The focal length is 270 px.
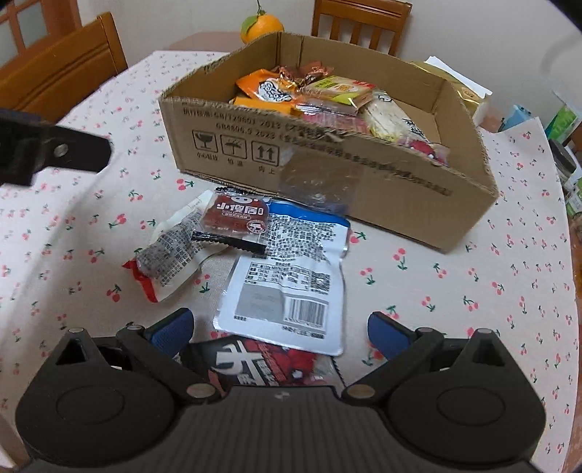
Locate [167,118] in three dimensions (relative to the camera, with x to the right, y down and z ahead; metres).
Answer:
(-0.086, -0.099, 0.173)

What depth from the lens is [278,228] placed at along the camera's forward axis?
0.20 m

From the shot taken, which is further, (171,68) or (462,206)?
(171,68)

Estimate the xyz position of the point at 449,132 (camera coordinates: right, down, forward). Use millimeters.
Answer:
(191, -135, 247)

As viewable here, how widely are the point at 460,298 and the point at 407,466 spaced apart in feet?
0.64

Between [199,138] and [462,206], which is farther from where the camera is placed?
[199,138]

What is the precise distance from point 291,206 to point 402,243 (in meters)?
0.10

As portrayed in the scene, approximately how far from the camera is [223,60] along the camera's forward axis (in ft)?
0.70

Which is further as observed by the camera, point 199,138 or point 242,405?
point 199,138

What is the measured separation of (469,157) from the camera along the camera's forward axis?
0.615ft

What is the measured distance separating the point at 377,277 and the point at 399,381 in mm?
135

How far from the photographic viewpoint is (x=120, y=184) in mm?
219

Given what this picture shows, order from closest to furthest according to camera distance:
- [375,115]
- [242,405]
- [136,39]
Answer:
[242,405] → [375,115] → [136,39]

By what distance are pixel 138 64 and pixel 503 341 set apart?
0.68 meters

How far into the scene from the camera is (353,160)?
160 mm

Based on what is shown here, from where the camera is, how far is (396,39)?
0.77 meters

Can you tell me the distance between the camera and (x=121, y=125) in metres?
0.27

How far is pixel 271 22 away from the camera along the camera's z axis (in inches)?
13.96

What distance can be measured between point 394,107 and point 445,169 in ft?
0.62

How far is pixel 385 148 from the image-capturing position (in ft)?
0.47

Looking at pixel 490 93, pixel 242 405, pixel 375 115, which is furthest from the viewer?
pixel 490 93

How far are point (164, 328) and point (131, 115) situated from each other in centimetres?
31.2

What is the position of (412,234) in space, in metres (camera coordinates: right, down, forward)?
(0.103, -0.012, 0.197)
